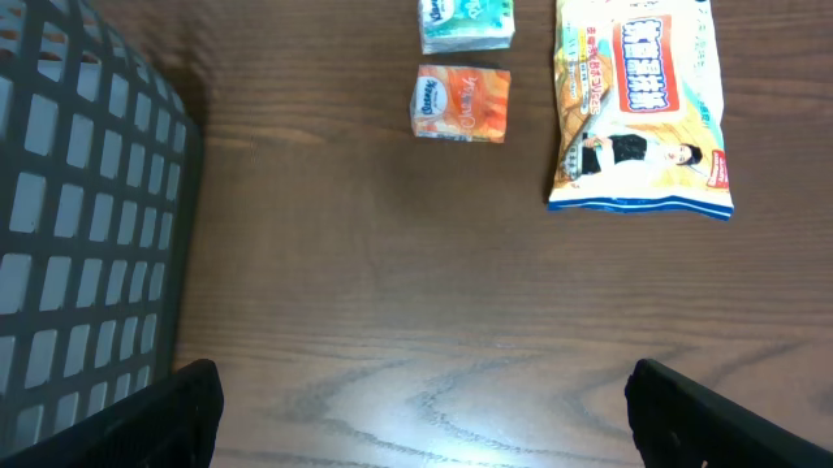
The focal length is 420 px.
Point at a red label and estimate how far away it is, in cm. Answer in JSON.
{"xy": [639, 105], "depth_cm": 30.9}
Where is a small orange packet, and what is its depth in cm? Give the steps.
Position in the image: (464, 100)
Opposite edges: (412, 99), (506, 107)
Size in the image = √((506 - 412)² + (107 - 99)²) = 94 px
Physical size ≈ 7.3 cm
Depth = focal length × physical size / size in the image = 420 × 7.3 / 94 = 32.6 cm
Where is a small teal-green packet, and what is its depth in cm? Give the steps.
Position in the image: (465, 24)
Opposite edges: (421, 27), (514, 27)
Size in the image = 514 - 421 = 93 px
Physical size ≈ 7.4 cm
Depth = focal length × physical size / size in the image = 420 × 7.4 / 93 = 33.4 cm
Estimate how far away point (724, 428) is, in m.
0.065
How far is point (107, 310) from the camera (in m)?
0.244
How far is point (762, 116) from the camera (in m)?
0.342
